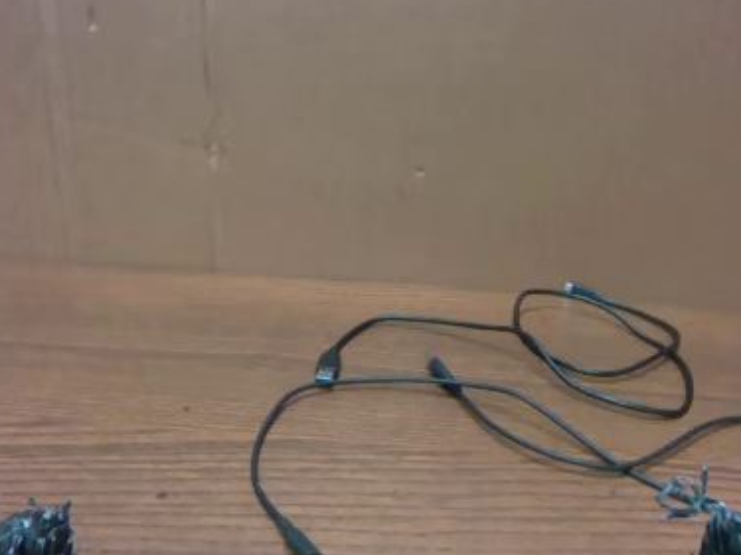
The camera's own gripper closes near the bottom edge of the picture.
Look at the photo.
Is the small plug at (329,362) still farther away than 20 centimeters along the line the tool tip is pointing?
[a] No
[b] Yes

b

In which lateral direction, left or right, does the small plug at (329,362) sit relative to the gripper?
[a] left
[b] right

a

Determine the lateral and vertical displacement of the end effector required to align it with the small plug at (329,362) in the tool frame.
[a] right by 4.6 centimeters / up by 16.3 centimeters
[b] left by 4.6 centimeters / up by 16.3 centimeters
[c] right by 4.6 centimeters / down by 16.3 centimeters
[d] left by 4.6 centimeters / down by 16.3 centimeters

d

